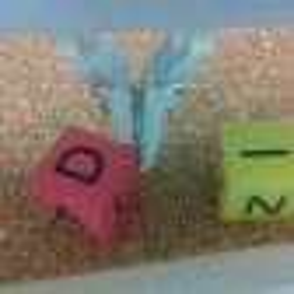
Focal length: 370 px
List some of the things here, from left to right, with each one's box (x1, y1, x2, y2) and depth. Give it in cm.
- red letter cube: [28, 126, 140, 242], 14.6 cm
- yellow-green letter cube: [214, 122, 294, 220], 15.5 cm

